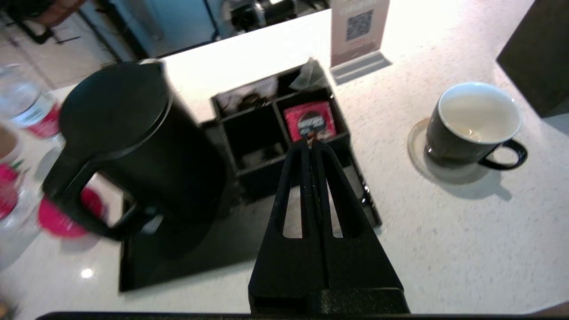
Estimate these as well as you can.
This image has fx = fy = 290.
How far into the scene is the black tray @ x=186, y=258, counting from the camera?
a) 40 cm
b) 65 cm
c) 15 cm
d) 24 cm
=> a)
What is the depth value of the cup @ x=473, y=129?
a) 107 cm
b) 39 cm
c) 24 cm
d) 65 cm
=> b)
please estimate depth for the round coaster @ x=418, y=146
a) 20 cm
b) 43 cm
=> b)
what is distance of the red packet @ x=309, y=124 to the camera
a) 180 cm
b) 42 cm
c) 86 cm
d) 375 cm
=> b)
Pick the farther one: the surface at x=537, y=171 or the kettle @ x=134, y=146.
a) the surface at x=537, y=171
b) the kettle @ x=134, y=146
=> a)
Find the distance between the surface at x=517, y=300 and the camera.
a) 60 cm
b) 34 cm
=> b)
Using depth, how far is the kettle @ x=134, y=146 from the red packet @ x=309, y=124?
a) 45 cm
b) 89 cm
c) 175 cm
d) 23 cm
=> d)
